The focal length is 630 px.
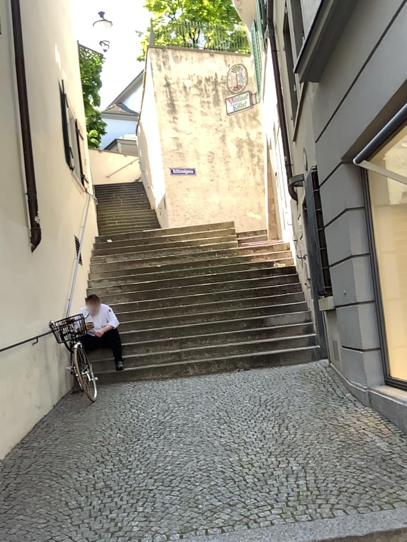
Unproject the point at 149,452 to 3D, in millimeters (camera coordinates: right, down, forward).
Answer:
(-401, 1344, 4590)

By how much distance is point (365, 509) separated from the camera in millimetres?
3099

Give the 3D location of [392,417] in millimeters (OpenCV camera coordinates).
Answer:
(1384, 1076, 4564)

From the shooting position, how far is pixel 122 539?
10.1 feet

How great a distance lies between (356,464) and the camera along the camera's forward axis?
12.6 feet

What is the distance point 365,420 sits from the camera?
4.92m

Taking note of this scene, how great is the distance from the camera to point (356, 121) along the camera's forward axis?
4639 mm

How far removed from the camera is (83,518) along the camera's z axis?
3.41 metres

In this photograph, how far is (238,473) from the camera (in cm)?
391

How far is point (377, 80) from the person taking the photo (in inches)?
162

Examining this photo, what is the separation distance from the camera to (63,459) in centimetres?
465

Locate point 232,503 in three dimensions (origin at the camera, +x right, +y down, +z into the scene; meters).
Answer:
(0.16, 1.28, 3.40)
